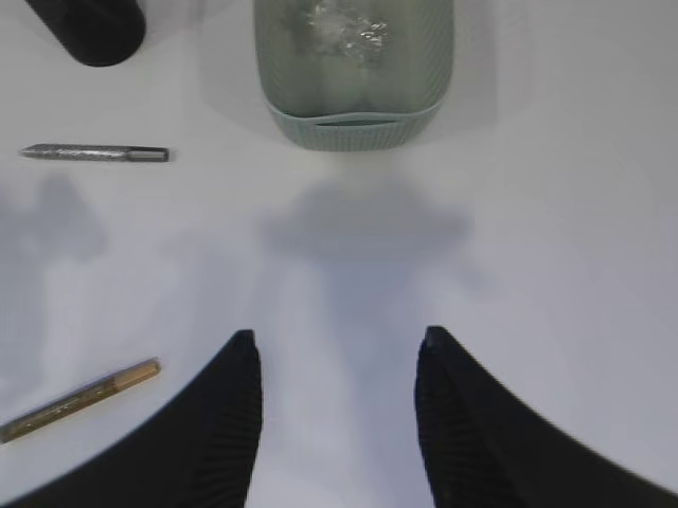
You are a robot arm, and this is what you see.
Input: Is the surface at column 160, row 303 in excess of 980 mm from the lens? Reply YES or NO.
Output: NO.
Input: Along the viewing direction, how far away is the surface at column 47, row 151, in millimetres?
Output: 468 mm.
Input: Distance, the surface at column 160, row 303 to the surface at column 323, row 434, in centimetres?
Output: 17.4 cm.
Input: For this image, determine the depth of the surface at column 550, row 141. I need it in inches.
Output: 18.8 in.
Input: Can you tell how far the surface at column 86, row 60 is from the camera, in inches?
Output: 19.4 in.
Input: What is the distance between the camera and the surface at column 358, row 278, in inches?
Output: 17.6 in.
